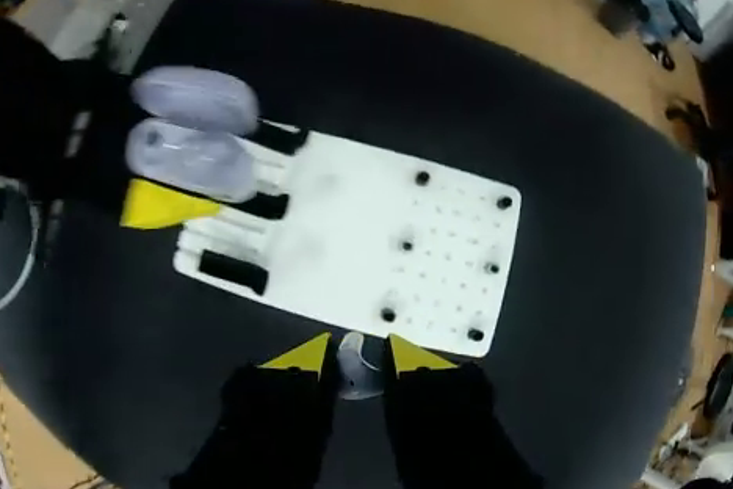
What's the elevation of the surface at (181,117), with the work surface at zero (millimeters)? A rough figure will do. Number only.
187
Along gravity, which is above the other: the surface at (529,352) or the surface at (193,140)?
surface at (193,140)
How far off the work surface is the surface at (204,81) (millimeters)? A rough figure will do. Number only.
196
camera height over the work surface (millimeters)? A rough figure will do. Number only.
286
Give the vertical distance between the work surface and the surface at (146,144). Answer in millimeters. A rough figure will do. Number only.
186
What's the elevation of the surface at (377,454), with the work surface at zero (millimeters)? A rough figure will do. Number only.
0
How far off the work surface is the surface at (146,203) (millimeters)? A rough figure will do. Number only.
175
